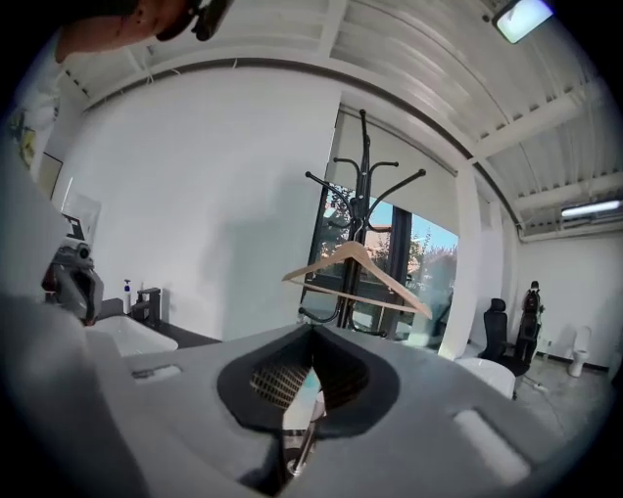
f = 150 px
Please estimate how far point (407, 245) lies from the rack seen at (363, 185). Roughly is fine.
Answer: ~83 cm
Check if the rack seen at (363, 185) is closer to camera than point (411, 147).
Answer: yes
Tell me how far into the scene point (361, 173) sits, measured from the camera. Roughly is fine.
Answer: ~47 cm
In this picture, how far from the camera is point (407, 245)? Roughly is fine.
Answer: ~103 cm
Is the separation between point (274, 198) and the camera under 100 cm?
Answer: yes
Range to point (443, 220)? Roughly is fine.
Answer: ~112 cm
